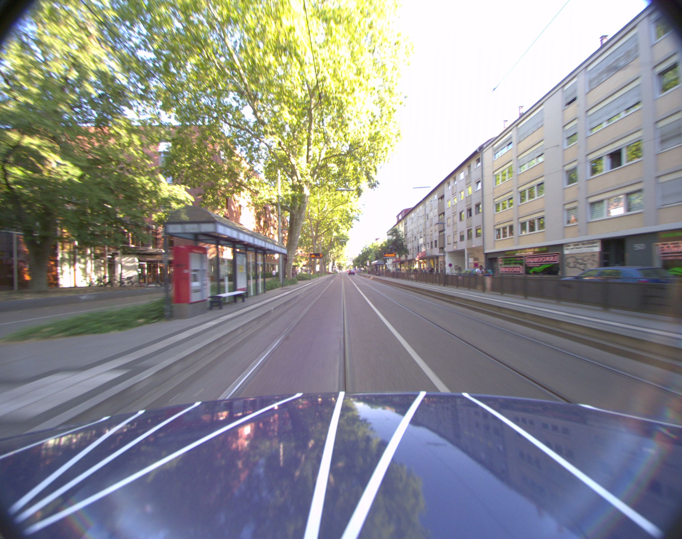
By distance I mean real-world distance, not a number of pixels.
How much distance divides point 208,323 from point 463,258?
38.7 metres

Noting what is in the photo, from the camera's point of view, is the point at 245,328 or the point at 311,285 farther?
the point at 311,285

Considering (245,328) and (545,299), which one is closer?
(245,328)

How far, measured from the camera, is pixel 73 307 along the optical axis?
10812mm

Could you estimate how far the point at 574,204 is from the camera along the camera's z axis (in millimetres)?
16706

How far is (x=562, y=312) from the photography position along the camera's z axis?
7.00 meters

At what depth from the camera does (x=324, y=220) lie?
151ft

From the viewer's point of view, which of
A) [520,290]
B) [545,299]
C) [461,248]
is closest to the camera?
[545,299]

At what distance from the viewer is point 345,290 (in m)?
19.0

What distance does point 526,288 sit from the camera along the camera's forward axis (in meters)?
9.38

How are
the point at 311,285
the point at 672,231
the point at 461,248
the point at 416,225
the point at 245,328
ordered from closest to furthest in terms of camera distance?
1. the point at 245,328
2. the point at 672,231
3. the point at 311,285
4. the point at 461,248
5. the point at 416,225

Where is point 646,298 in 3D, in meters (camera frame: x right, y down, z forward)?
(7.25, 0.63, 5.72)

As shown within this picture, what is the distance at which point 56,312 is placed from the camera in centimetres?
963

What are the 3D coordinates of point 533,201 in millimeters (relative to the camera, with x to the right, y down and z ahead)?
(16087, -5935, 20124)

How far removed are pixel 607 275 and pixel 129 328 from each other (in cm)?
1895

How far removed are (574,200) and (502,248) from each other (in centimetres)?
822

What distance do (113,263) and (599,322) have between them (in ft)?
119

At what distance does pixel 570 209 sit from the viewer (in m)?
16.9

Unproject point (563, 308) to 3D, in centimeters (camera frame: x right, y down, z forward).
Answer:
(737, 120, 797)

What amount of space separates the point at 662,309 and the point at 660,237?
38.2 ft

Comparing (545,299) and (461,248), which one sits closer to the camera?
(545,299)

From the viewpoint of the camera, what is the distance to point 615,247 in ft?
49.4

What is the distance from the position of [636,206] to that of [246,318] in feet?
68.6
